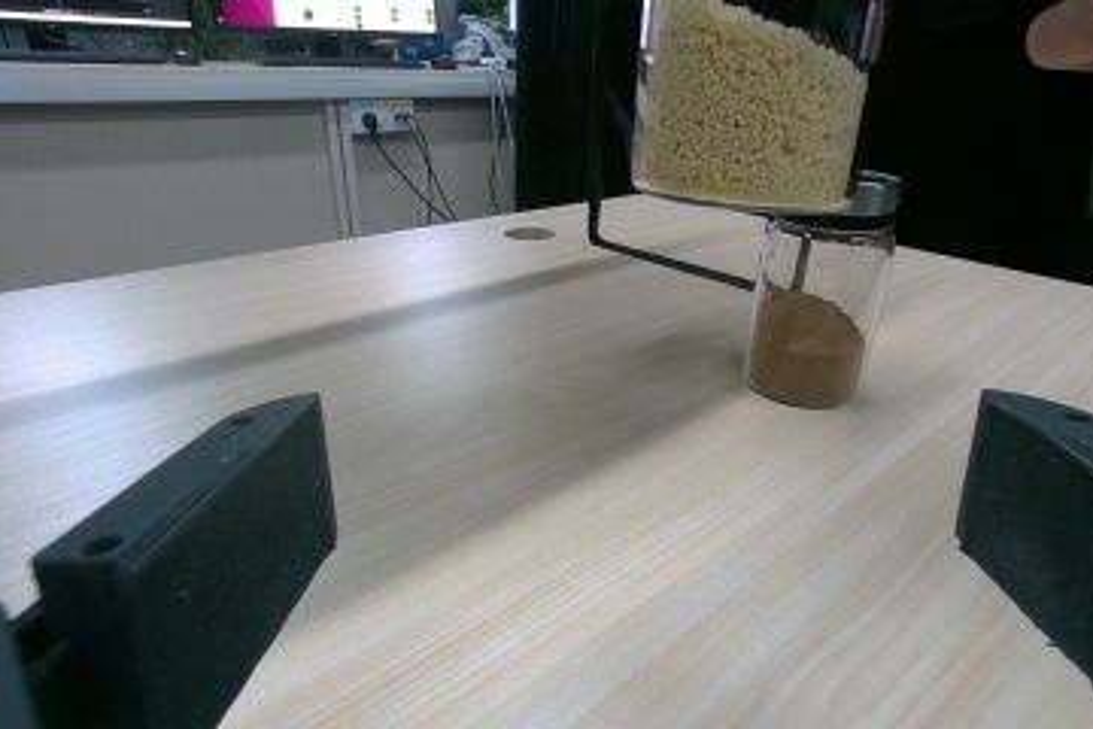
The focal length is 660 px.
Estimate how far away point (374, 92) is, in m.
1.647
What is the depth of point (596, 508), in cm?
24.3
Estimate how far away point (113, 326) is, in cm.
38.8
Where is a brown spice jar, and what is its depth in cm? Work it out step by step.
Pixel: (809, 341)
Opposite edges: (750, 338), (860, 362)
Size in the image = √((860 - 750)² + (362 - 338)²) = 113 px
Real size ≈ 5.3 cm
Depth = focal length × real size / size in the image = 660 × 5.3 / 113 = 31.0 cm
